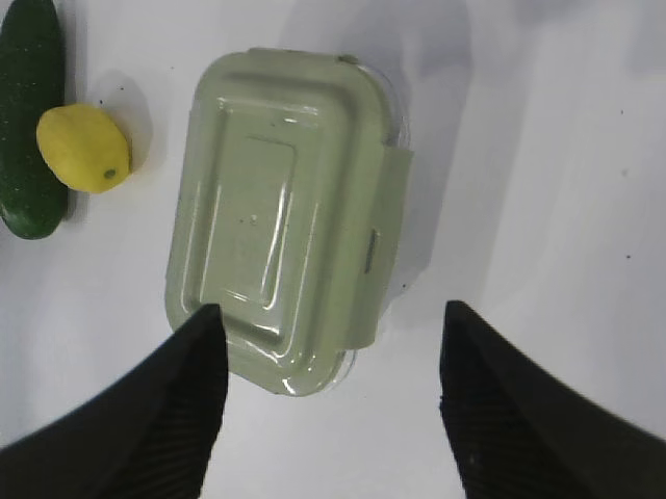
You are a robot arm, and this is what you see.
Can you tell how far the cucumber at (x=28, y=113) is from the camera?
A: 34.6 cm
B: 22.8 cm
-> A
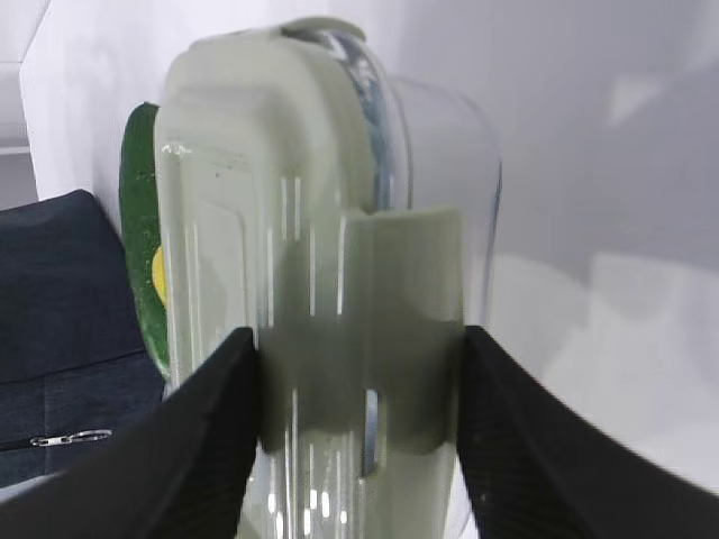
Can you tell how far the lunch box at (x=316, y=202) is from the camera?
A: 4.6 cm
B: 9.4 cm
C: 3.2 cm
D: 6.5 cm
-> B
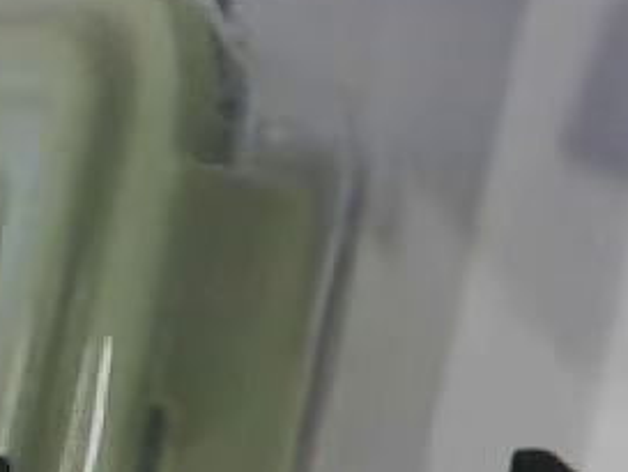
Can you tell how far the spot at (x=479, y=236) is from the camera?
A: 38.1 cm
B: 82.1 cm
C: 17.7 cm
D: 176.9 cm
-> C
